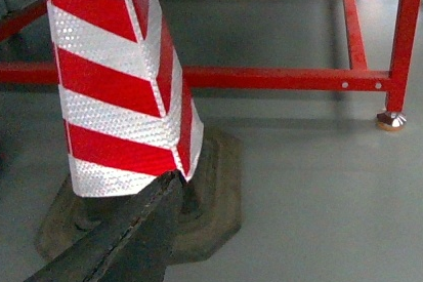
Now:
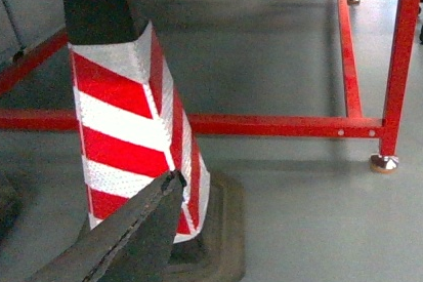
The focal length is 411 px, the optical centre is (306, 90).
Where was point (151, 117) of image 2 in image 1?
[135, 40]
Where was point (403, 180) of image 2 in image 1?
[410, 138]
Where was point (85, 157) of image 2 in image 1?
[62, 86]
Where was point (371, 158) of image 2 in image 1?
[377, 116]
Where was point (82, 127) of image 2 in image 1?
[57, 50]
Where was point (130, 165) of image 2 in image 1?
[113, 97]
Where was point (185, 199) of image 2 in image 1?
[175, 140]
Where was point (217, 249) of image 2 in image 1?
[210, 201]
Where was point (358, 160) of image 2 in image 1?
[363, 118]
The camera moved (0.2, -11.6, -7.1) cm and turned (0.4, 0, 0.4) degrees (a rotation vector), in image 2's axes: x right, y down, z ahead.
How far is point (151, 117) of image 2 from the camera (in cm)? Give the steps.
Match in image 1: (135, 40)
Lens distortion: small
Without the rotation = (135, 40) rotated by (-0.4, 0, -0.4) degrees = (135, 44)
Shift in y = 44 - 117 = -73 px
Pixels from centre = 44 - 90 = -46 px
Depth = (focal length × move down - pixels from centre × move ahead) / shift = (411 × (-11.6) - (-46) × (-7.1)) / (-73) = (-4767.6 - 326.6) / (-73) = -5094.2 / (-73) = 69.8 cm
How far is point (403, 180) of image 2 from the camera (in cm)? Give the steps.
Match in image 1: (410, 138)
Lens distortion: small
Without the rotation = (410, 138) rotated by (-0.4, 0, -0.4) degrees = (410, 140)
Shift in y = 140 - 180 = -40 px
Pixels from centre = 140 - 90 = 50 px
Depth = (focal length × move down - pixels from centre × move ahead) / shift = (411 × (-11.6) - 50 × (-7.1)) / (-40) = (-4767.6 - (-355)) / (-40) = -4412.6 / (-40) = 110.3 cm
